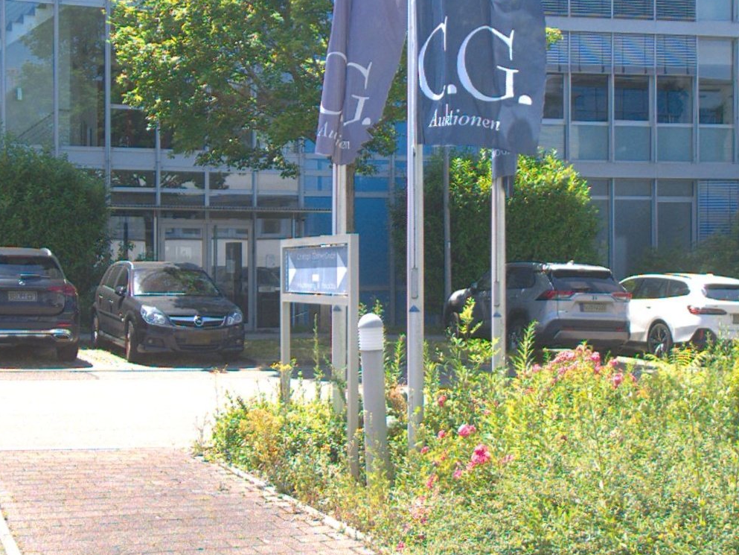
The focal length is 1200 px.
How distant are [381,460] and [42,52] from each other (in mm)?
23246

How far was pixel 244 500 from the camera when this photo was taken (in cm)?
782

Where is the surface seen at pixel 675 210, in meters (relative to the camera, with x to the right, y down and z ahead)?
(8.11, -1.71, 32.57)

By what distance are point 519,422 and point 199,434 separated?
5.39 metres

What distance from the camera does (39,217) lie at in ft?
74.9

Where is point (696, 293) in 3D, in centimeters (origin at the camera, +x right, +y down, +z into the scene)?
(563, 27, 2115)

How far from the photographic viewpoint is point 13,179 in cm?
2288

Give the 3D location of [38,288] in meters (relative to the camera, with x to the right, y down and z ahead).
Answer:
(-4.77, 0.16, 17.04)

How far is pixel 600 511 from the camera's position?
517 cm

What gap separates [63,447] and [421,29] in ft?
15.4

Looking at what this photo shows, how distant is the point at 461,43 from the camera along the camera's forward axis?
8.04 m

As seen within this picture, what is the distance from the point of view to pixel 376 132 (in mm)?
9294

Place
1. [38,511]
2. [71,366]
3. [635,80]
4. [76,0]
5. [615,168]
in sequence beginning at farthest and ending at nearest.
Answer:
[635,80], [615,168], [76,0], [71,366], [38,511]

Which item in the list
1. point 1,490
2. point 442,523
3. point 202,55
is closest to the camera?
point 442,523

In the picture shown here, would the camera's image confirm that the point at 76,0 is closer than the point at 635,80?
Yes

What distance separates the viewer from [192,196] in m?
33.0

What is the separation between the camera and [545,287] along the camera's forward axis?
67.5 feet

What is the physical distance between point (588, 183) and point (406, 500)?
69.4 ft

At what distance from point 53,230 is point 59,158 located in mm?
4574

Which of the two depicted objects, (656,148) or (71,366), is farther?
(656,148)

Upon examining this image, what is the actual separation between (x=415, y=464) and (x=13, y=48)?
2285 cm

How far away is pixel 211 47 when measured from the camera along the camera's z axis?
19603 millimetres
